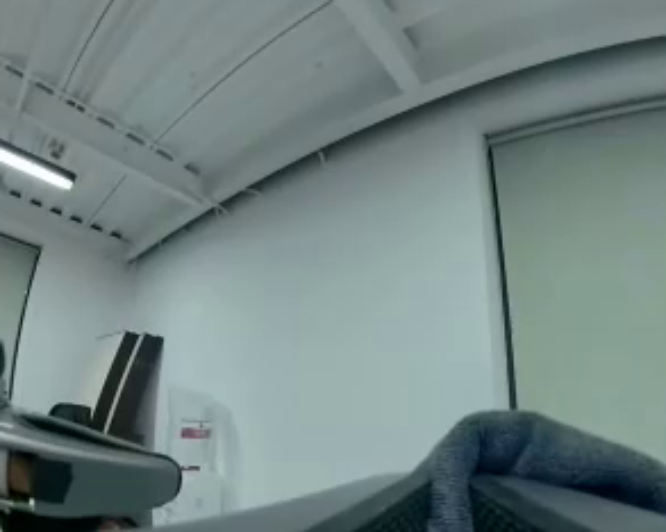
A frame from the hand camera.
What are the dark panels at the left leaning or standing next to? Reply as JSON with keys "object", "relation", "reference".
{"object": "dark panels", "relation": "next to", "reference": "white wall"}
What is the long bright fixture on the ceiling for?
lighting the room
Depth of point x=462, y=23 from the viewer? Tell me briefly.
Point x=462, y=23 is at a depth of 1319 millimetres.
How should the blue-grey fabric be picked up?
pinch a fold and lift gently
